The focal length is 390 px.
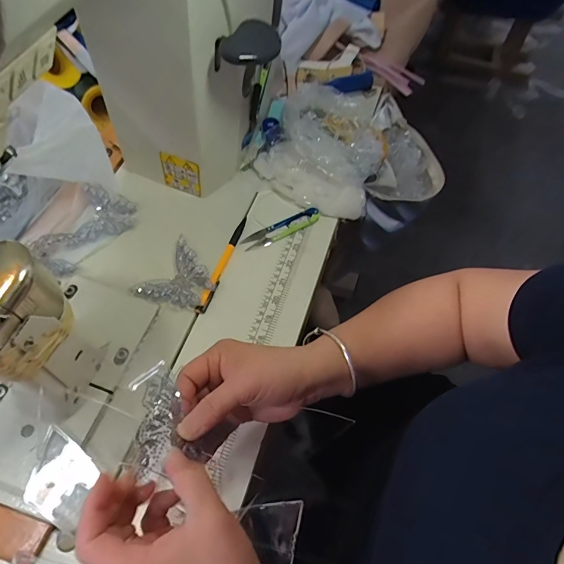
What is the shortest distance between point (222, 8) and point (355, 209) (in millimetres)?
261

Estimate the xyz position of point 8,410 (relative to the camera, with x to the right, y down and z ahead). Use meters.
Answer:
(-0.250, 0.117, 0.361)

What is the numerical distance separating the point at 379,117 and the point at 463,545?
0.540 m

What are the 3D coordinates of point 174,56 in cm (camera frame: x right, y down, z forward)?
(-9.3, -19.7, 34.2)

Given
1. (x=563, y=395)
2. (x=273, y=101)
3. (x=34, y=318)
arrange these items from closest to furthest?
(x=563, y=395) < (x=34, y=318) < (x=273, y=101)

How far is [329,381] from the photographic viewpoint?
0.325 metres

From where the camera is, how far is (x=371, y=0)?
2.294 feet

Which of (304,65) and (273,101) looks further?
(304,65)

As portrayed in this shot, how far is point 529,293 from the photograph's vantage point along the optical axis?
308mm

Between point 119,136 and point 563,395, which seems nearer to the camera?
point 563,395

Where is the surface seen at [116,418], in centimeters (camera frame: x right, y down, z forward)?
(-16.0, 13.2, 37.9)

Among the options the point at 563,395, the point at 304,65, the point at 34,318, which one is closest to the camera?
the point at 563,395

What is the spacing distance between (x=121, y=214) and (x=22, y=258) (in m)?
0.227

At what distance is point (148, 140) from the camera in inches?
17.63

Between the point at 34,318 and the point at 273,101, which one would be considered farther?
the point at 273,101

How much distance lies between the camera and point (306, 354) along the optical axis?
0.321 m

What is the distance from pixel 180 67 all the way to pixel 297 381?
29.1 cm

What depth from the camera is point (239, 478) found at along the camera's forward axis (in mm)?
349

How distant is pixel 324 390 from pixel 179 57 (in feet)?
1.030

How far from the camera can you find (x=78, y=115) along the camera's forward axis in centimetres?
43.6

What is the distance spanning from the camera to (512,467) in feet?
0.765

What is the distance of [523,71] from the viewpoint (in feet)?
6.890

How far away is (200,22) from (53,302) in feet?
0.830
